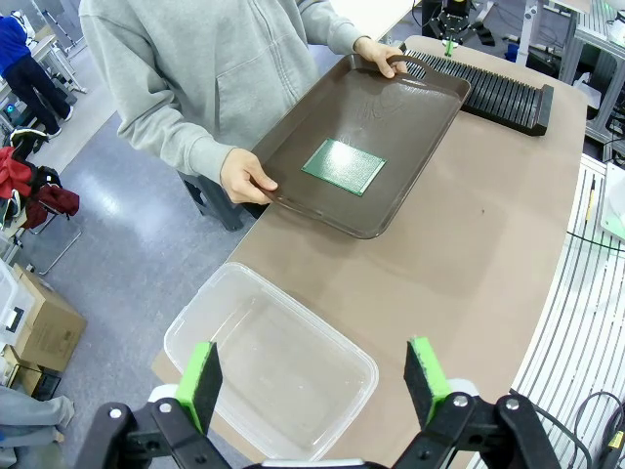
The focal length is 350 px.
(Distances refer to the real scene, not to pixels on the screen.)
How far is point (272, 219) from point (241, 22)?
40.2 cm

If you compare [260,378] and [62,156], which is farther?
[62,156]

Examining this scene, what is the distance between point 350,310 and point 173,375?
368 millimetres

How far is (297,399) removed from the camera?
560 mm

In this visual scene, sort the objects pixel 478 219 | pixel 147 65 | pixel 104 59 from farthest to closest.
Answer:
pixel 478 219 > pixel 147 65 > pixel 104 59

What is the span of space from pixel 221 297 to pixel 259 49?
468mm

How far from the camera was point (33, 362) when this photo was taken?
1.40m

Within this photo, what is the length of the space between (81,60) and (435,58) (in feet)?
17.71

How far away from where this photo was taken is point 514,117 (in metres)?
0.72

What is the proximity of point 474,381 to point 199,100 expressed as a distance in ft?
2.30

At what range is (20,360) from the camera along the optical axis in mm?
1423

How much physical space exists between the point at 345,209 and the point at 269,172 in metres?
0.17

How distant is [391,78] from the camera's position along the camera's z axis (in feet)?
2.16

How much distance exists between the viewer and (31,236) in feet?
7.44

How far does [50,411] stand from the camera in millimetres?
1335

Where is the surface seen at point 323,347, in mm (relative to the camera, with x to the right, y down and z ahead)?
(19, 187, 591)

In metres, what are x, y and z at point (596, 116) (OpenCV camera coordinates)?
(1.683, -0.726, 1.510)

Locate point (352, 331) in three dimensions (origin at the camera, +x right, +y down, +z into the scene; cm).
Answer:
(6.8, 16.1, 59.7)

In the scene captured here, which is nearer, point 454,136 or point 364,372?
point 364,372

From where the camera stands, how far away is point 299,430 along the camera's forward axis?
20.97 inches

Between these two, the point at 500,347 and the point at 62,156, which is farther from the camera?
the point at 62,156

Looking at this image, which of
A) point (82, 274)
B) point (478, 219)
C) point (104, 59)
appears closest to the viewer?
point (104, 59)

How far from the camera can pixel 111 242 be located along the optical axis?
2.00 metres
